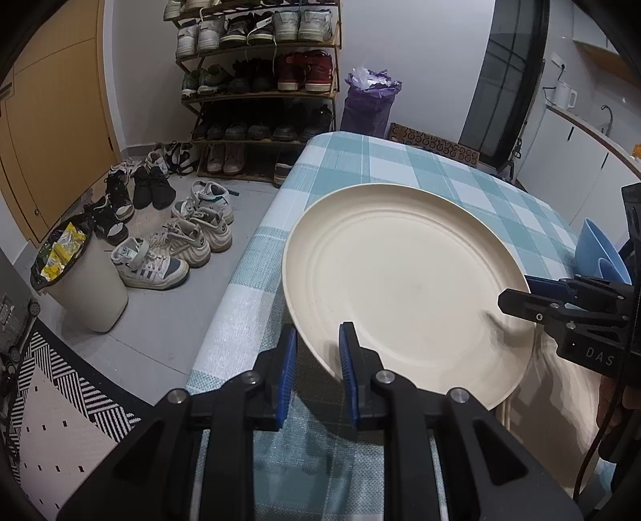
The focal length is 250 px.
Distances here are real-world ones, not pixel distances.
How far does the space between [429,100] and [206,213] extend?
1.06 m

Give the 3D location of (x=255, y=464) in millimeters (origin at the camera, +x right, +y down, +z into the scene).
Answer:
(-38, 118, 107)

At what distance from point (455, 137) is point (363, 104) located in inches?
23.54

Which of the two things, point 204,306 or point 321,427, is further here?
point 204,306

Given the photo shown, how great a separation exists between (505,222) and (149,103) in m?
1.80

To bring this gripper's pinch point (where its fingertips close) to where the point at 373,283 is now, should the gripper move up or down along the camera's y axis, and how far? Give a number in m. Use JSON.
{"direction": "up", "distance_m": 0.023}

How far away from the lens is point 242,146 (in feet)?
3.41

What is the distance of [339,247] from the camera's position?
181 millimetres

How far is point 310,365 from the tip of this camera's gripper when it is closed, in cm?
4.0

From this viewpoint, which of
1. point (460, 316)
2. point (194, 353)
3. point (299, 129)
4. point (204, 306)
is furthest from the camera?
point (299, 129)

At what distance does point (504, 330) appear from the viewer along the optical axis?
0.473ft

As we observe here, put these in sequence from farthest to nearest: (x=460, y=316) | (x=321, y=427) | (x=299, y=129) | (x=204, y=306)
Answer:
(x=299, y=129)
(x=204, y=306)
(x=460, y=316)
(x=321, y=427)

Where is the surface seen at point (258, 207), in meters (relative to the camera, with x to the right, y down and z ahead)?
(-0.246, -0.239, 0.959)

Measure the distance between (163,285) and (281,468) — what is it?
718mm

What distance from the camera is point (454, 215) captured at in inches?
8.11

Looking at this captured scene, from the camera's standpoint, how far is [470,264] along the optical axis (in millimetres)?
187

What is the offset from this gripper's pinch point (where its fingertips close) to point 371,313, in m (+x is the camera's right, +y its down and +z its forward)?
(0.035, -0.004, 0.025)

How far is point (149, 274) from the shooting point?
626mm

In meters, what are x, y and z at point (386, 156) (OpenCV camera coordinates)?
(0.117, -0.191, 0.389)

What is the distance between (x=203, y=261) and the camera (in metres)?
0.73

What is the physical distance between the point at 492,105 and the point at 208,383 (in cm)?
215.3

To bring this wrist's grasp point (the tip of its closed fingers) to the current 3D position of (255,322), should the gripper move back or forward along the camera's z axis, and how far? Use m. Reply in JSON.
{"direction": "forward", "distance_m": 0.041}

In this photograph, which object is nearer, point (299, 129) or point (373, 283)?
point (373, 283)

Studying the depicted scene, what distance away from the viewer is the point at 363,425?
64 mm

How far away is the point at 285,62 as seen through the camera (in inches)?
25.34

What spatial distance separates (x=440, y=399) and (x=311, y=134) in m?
1.00
